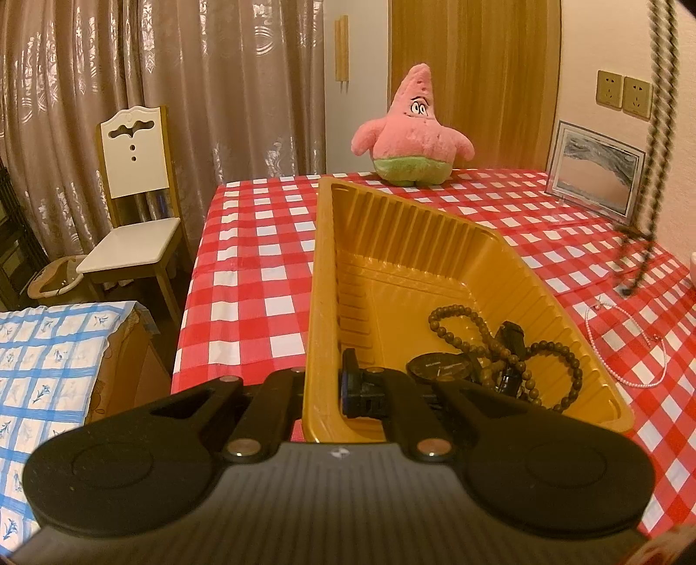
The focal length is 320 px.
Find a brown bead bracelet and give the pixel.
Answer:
(457, 313)

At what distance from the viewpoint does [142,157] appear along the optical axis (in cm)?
115.5

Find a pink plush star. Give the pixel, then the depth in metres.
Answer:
(413,131), 0.530 metres

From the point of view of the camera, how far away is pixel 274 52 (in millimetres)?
1125

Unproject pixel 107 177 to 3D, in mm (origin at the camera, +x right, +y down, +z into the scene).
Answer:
(-1067, -450, 1157)

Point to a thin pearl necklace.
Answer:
(627,348)

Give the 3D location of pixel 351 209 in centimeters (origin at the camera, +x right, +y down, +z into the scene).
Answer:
(1.1, -6.5, 31.5)

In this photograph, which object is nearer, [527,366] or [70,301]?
[527,366]

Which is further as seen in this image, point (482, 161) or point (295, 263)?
point (482, 161)

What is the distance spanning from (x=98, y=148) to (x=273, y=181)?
1.134 meters

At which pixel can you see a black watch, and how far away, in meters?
[440, 367], 0.210 meters

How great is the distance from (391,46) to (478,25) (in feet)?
0.758

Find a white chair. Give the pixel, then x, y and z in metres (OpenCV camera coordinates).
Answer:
(135, 243), at (-0.831, -0.133, 1.121)

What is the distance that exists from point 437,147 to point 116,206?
1433 millimetres

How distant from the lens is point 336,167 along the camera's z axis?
1273 millimetres

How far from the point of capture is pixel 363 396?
95 millimetres

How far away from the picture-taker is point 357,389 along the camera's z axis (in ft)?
0.321

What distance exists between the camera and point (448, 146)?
0.552 meters

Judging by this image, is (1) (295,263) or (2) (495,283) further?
(1) (295,263)

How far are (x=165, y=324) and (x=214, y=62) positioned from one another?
1.157 m

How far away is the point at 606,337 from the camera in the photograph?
262mm

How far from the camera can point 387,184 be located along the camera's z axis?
2.008 ft

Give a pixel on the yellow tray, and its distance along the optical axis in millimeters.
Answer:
(324, 278), 164 millimeters
